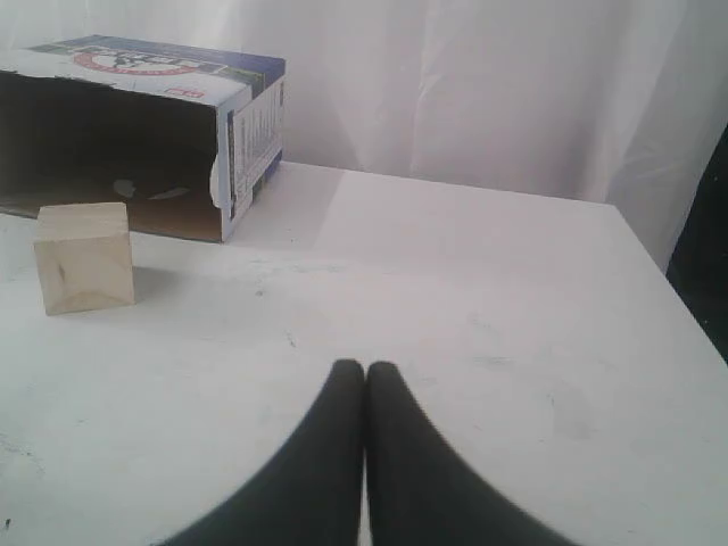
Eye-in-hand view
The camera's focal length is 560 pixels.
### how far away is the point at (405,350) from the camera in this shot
32.7 centimeters

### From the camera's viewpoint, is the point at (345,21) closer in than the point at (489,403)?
No

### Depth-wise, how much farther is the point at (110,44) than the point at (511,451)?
25.0 centimeters

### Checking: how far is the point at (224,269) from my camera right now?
39.1 centimeters

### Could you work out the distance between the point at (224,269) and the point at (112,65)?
19.5 centimeters

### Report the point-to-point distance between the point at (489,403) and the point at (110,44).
45.5 centimeters

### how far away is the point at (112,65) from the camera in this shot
44.5 centimeters

